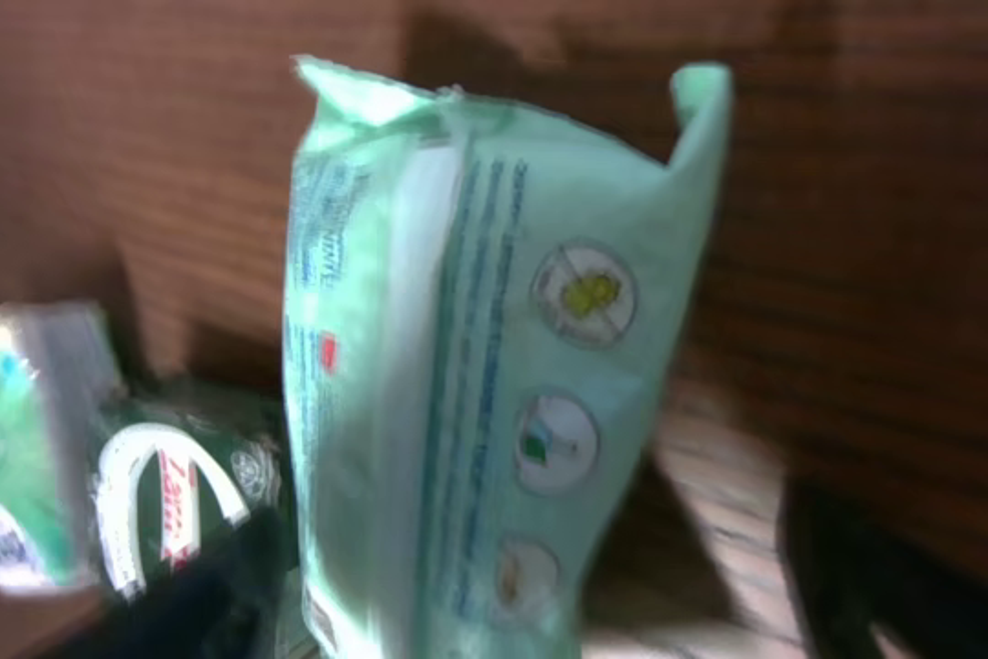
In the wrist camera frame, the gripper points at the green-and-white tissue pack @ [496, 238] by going up.
